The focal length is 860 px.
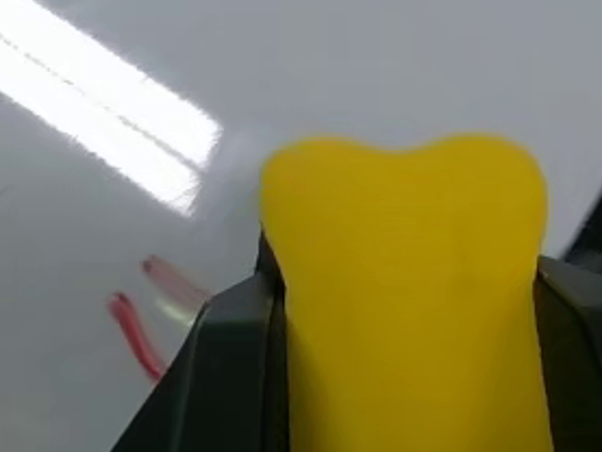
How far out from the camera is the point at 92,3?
0.424 ft

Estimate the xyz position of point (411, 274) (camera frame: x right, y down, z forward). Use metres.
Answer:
(0.012, 0.005, 0.093)

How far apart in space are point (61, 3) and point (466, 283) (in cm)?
7.7

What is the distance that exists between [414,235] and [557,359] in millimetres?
21

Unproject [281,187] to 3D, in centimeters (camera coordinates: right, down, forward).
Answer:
(-0.2, -0.4, 9.7)

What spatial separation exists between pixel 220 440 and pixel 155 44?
76mm

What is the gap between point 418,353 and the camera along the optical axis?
89 millimetres

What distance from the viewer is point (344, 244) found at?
0.094 m

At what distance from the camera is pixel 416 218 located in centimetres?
9.6

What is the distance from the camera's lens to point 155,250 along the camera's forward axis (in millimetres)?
123

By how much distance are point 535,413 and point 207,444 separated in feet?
0.119

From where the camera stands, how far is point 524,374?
0.289ft

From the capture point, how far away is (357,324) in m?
0.090

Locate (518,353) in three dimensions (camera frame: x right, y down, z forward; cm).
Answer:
(2.3, 1.3, 8.9)

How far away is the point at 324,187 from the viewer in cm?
9.7

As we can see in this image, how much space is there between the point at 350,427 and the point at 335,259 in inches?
0.73

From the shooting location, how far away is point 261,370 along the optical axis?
75mm
